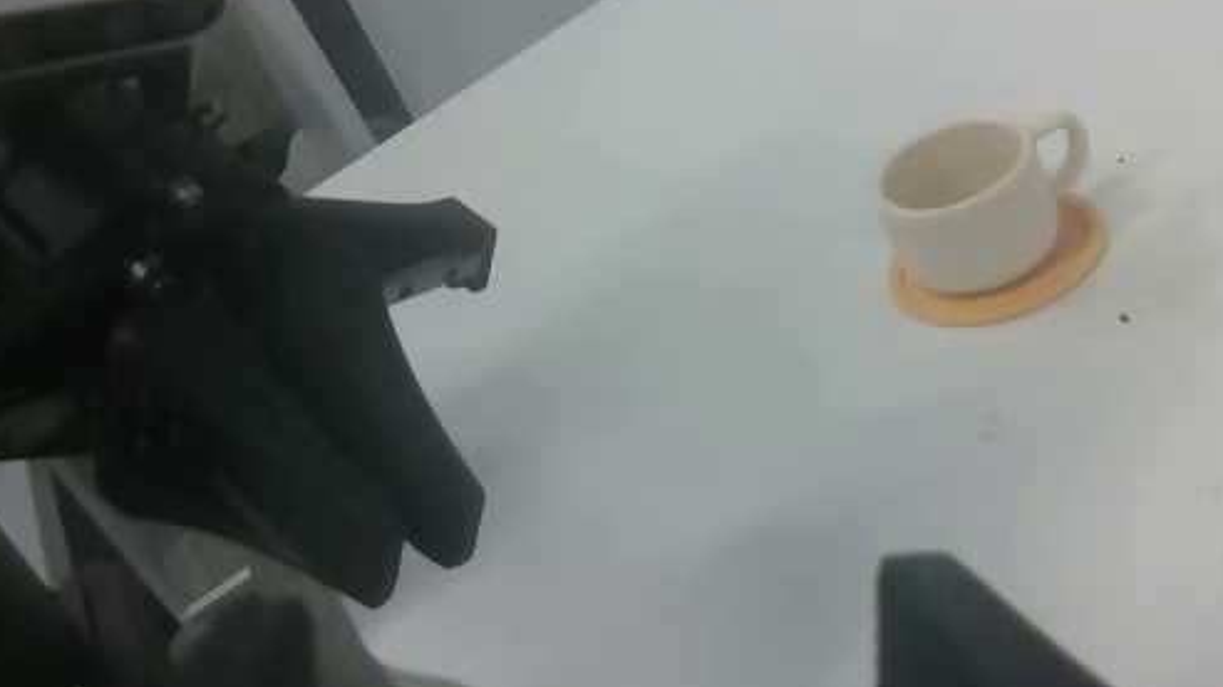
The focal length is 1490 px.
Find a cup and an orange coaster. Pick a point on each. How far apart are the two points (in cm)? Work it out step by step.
Cup: pixel (968, 192), depth ≈ 49.4 cm
Orange coaster: pixel (1072, 259), depth ≈ 48.5 cm
Difference across the image ≈ 3.8 cm
Depth difference = 49.4 − 48.5 = 0.9 cm
Straight-line distance = √(difference across the image² + depth difference²) = √(3.8² + 0.9²) = 3.9 cm
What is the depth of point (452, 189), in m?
0.710
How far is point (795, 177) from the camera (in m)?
0.598
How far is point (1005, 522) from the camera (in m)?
0.410
